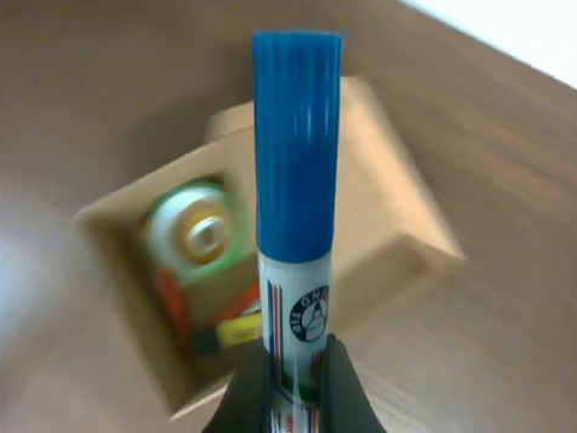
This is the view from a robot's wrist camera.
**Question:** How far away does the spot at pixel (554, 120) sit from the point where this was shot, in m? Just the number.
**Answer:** 0.434

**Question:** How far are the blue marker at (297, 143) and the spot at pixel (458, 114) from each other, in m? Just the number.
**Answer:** 0.432

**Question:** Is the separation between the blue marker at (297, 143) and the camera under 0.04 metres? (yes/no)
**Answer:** no

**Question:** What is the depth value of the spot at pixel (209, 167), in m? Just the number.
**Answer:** 0.405

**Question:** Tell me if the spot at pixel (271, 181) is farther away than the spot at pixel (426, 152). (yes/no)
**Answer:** no

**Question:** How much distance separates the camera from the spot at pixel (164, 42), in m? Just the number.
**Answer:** 0.464

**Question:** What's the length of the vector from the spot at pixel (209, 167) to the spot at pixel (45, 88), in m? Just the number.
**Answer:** 0.236

